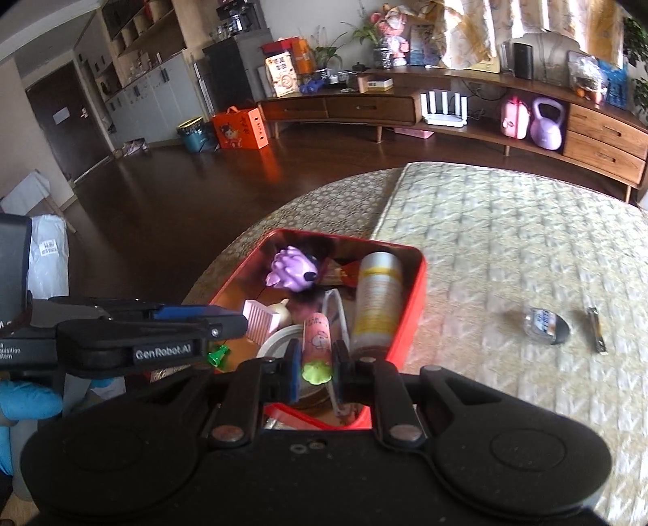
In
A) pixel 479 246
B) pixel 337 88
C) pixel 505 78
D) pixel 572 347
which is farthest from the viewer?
pixel 337 88

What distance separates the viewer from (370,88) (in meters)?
1.469

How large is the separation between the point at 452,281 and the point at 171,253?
4.729 feet

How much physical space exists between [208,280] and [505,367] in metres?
0.385

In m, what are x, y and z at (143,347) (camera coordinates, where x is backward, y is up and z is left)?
(-0.127, -0.035, 0.085)

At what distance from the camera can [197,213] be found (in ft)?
5.417

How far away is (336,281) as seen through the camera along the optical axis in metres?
0.324

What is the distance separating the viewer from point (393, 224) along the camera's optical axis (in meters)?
0.401

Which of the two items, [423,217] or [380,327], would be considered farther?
[423,217]

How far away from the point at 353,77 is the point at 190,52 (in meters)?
1.560

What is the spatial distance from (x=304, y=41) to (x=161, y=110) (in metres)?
1.832

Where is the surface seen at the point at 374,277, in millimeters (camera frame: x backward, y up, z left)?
(-274, -1, -51)

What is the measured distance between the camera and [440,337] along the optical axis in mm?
272

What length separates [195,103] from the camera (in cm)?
225.6

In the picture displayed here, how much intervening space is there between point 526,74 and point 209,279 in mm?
1765

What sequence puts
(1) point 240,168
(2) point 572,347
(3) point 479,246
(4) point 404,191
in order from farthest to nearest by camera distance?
1. (1) point 240,168
2. (4) point 404,191
3. (3) point 479,246
4. (2) point 572,347

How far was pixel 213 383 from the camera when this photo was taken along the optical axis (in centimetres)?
8.3

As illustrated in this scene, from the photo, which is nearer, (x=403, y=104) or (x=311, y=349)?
(x=311, y=349)

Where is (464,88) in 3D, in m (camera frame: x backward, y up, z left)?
(-1.358, 1.092, -0.851)

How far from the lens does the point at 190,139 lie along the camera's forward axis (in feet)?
7.696

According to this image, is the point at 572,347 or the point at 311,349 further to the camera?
the point at 572,347

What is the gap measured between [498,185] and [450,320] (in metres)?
0.275

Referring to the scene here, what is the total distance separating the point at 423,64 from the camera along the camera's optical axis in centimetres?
136.1
